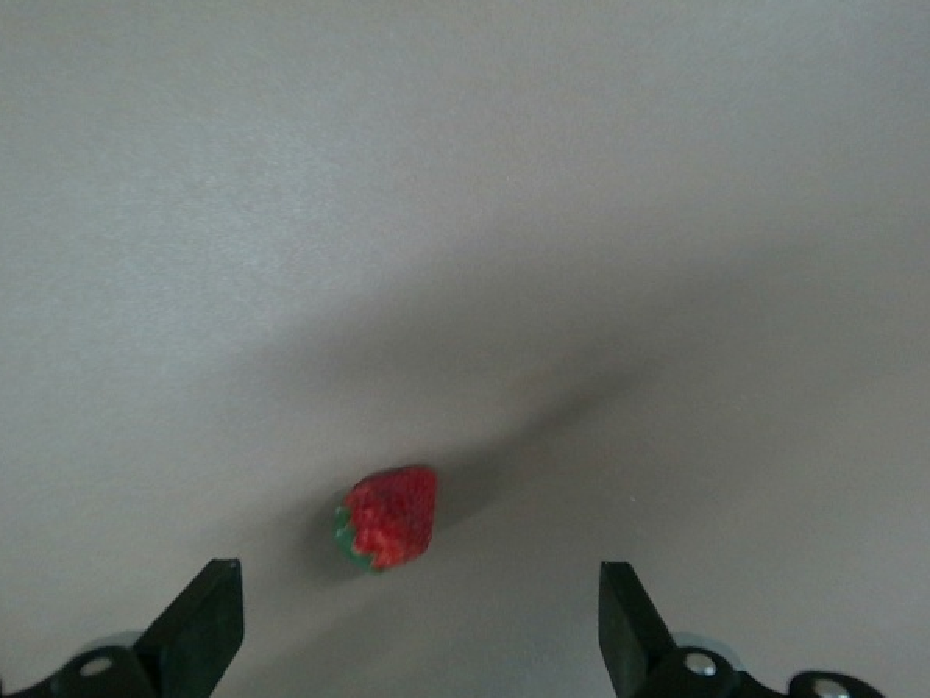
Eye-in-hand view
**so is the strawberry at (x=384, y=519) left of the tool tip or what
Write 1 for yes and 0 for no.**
1

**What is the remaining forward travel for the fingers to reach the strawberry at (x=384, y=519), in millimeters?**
30 millimeters

